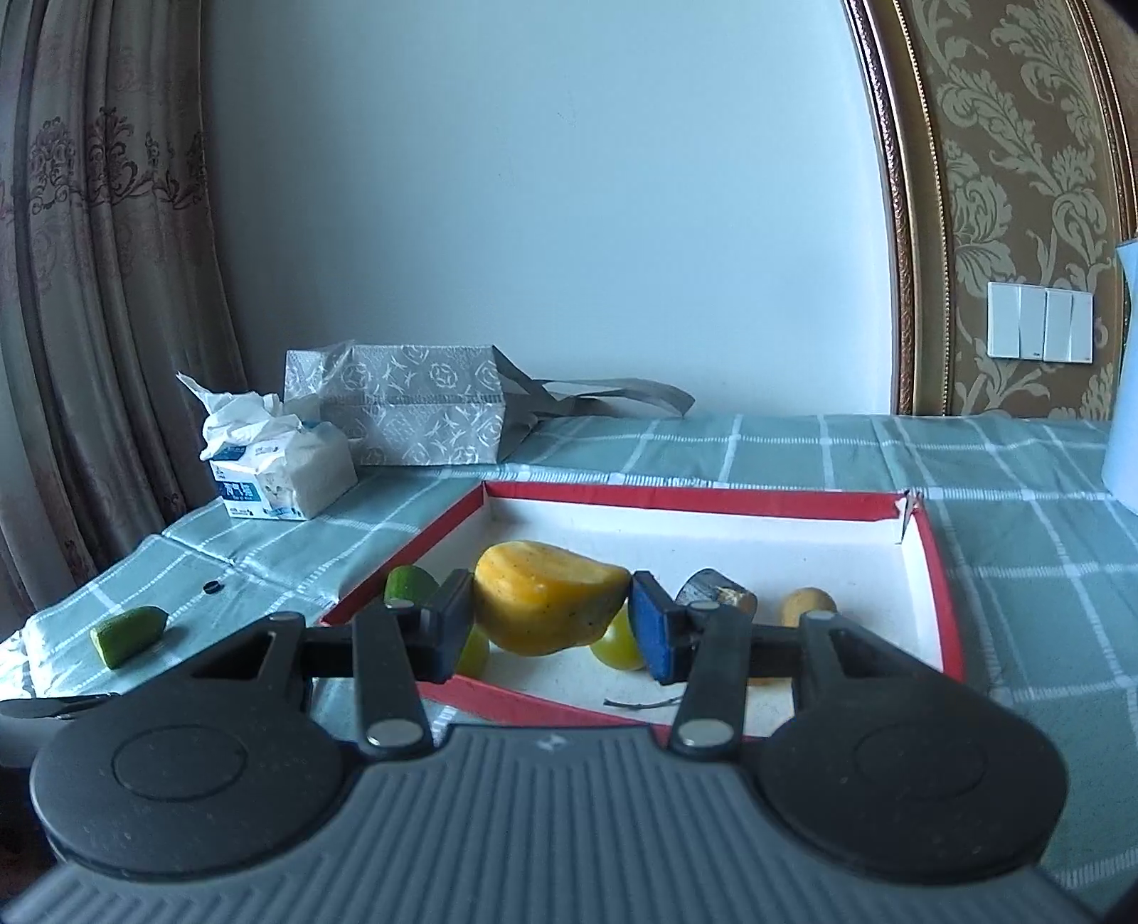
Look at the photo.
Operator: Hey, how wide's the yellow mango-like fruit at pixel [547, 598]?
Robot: ~3.7 cm.
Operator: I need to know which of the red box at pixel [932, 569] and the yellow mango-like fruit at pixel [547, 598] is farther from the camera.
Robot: The red box.
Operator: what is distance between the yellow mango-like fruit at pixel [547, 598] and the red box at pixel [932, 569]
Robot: ~22.7 cm.
